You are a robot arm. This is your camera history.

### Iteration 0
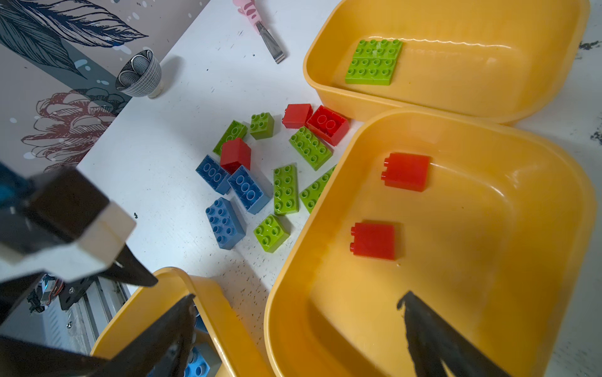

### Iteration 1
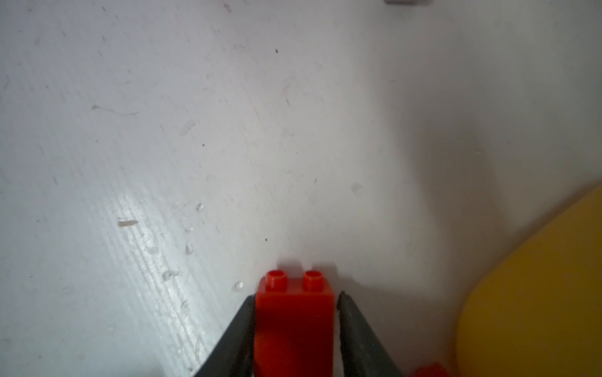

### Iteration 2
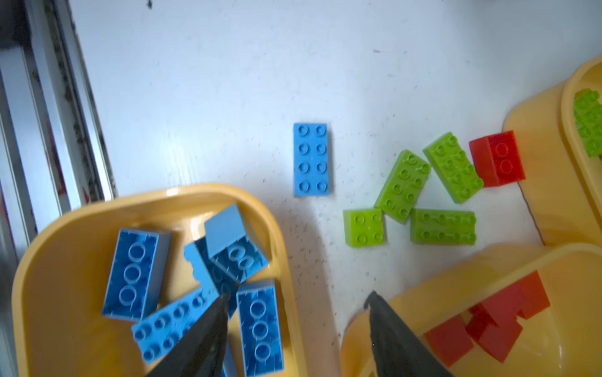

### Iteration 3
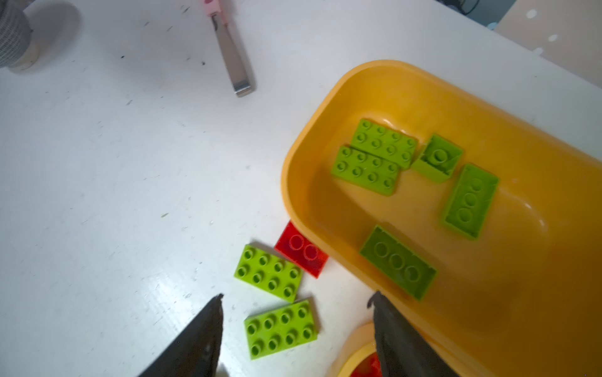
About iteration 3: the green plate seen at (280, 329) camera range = 8 in
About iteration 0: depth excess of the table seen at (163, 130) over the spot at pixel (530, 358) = 13 in
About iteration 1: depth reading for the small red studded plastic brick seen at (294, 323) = 3 in
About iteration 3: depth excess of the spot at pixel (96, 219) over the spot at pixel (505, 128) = 3 in
